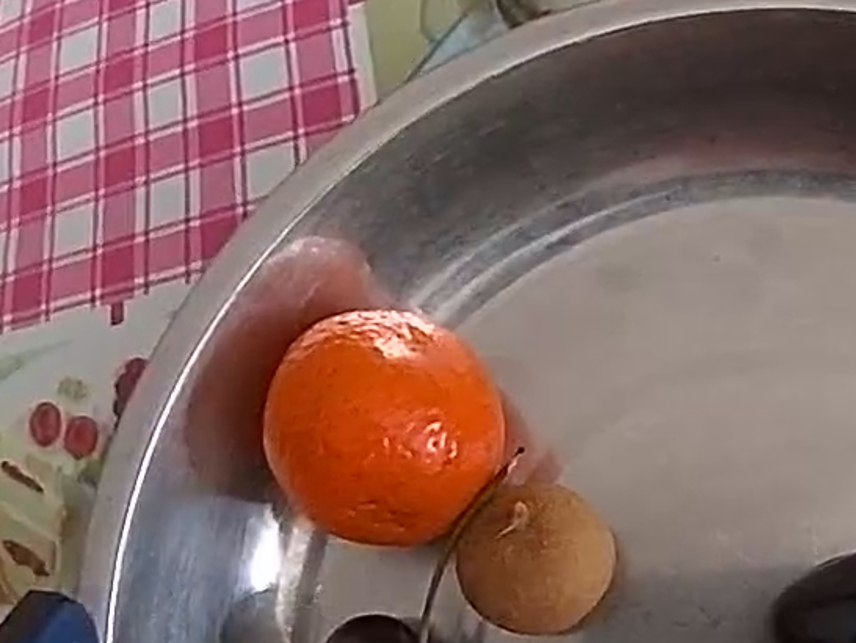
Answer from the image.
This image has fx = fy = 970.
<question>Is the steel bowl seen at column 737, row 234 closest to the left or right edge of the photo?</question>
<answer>right</answer>
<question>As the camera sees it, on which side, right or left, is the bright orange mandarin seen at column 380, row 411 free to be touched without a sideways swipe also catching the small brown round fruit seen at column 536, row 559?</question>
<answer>left</answer>
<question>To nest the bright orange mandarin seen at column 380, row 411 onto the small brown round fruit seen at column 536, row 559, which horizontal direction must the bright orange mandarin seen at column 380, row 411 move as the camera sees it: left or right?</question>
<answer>right</answer>
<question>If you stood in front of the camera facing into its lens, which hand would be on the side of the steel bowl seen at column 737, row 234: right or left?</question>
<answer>left</answer>
